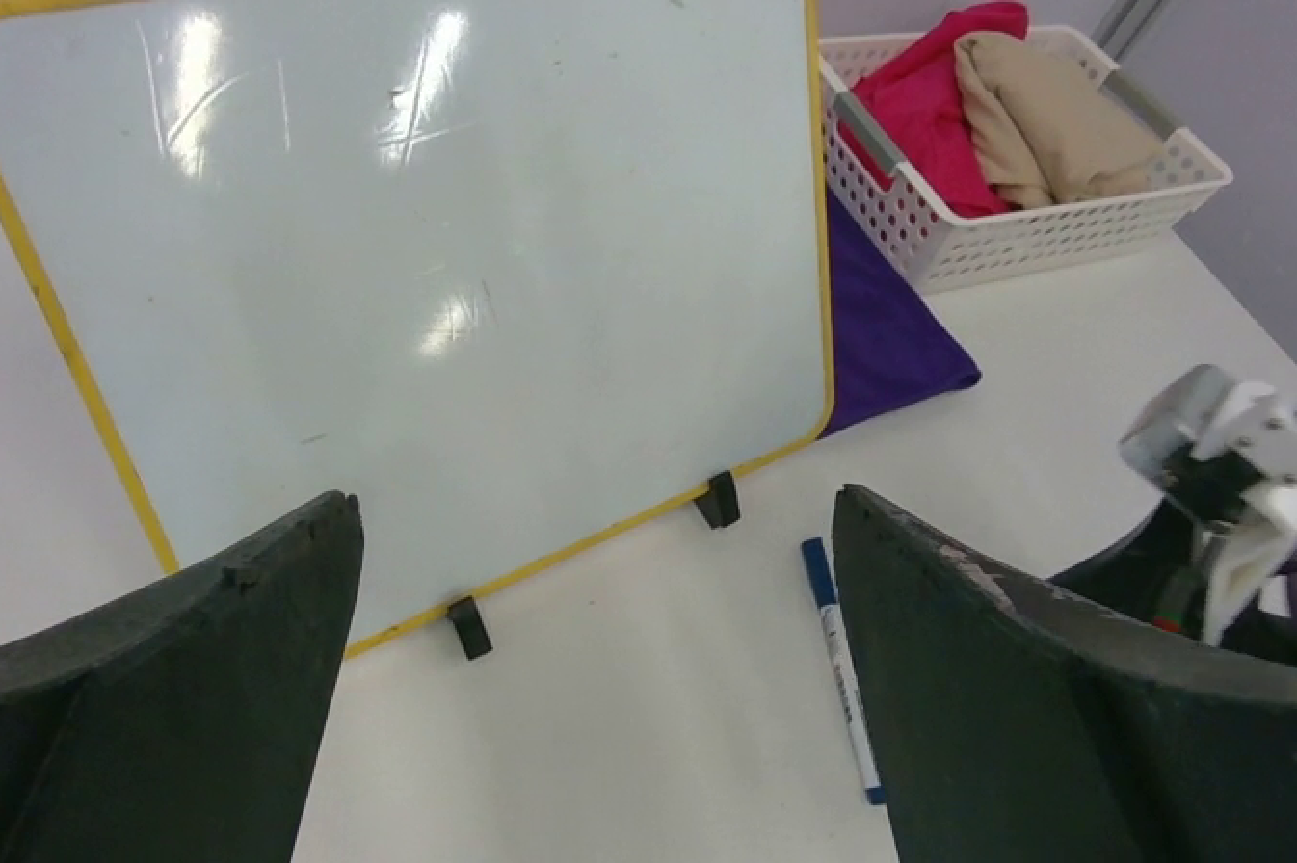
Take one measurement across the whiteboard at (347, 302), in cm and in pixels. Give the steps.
Actual span ≈ 34.4 cm
Edges: (58, 338), (823, 243)
Span in the image = √((823 - 58)² + (338 - 243)²) = 771 px
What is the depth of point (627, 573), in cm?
44.7
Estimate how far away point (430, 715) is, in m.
0.388
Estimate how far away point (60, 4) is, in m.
0.258
